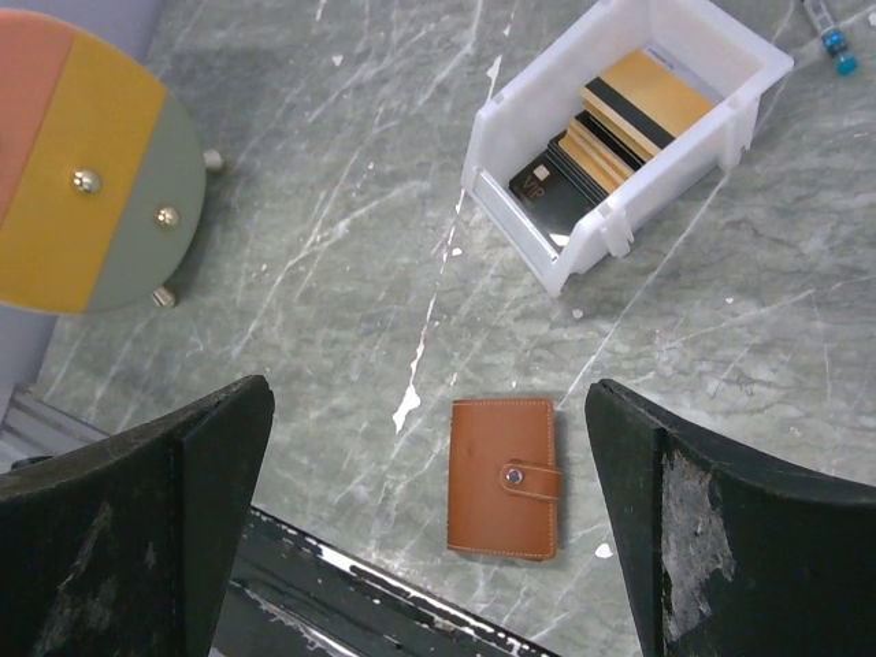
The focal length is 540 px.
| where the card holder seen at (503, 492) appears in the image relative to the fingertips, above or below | Below. |
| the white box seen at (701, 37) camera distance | 32.6 centimetres. |
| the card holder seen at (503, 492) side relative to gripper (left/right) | Right. |
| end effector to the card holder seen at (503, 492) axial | 6.2 centimetres. |
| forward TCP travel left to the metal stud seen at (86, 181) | 29.0 centimetres. |
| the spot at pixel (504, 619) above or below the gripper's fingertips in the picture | Below. |
